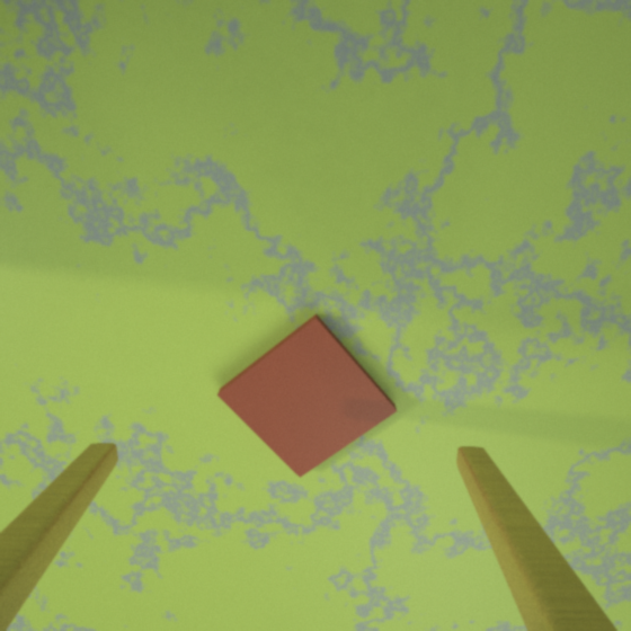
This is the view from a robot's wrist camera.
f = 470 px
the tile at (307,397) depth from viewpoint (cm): 17
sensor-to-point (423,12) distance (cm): 14
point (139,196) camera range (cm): 16
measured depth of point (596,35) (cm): 14
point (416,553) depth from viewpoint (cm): 21
